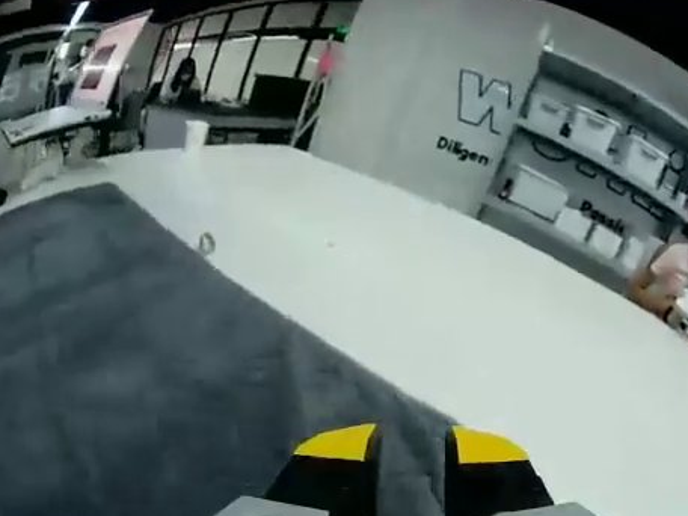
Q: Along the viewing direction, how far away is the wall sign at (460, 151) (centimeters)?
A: About 240.3 cm from the camera.
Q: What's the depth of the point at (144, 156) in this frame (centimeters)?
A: That's 71.2 cm.
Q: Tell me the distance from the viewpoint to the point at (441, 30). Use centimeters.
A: 216.5 cm from the camera.
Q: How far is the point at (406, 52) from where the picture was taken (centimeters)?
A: The camera is 235.9 cm from the point at (406, 52).
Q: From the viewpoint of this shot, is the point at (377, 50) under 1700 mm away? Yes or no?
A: no
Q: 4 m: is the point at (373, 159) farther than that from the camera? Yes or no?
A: no
